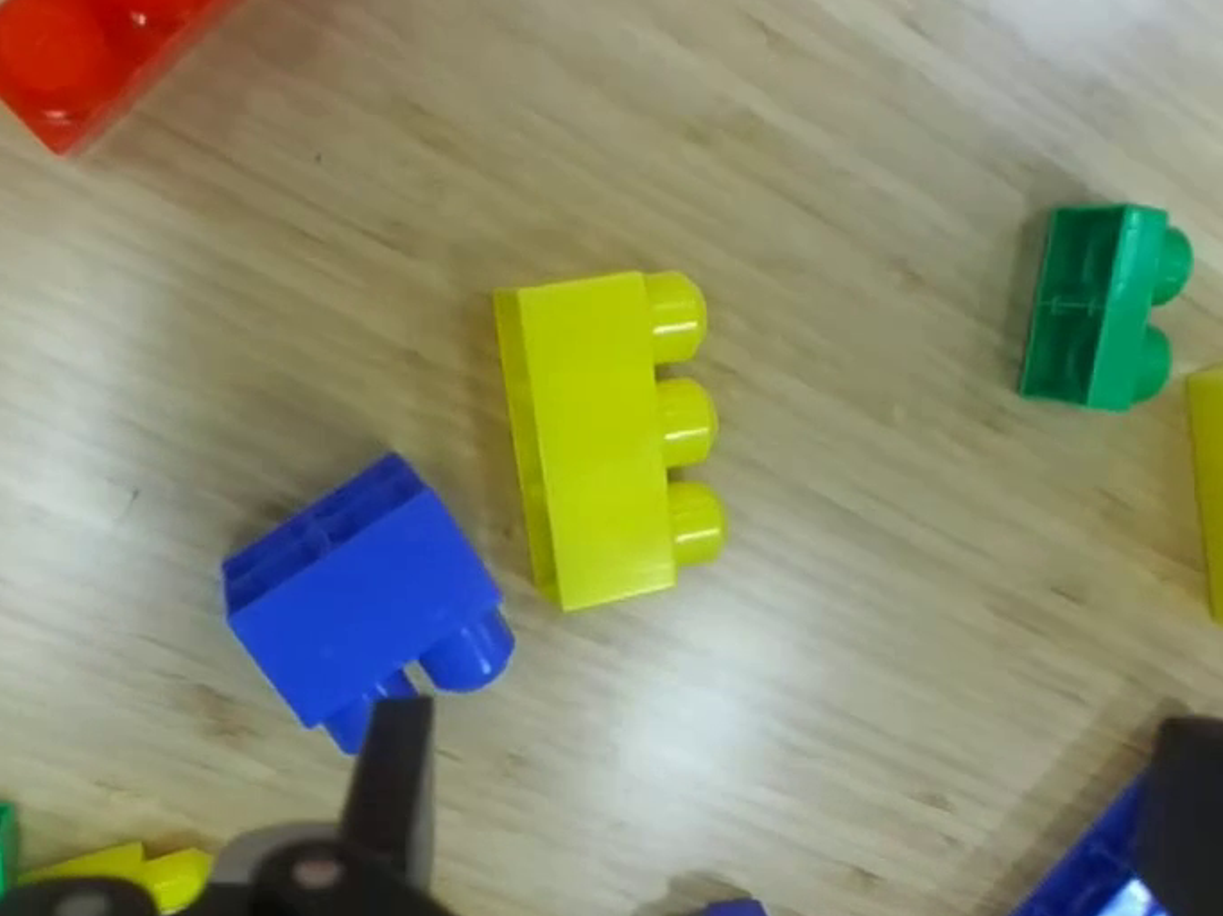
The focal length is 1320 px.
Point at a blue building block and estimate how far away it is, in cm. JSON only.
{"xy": [359, 590], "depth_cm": 33.8}
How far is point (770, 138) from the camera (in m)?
0.401
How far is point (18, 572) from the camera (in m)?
0.376
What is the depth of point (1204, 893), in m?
0.146
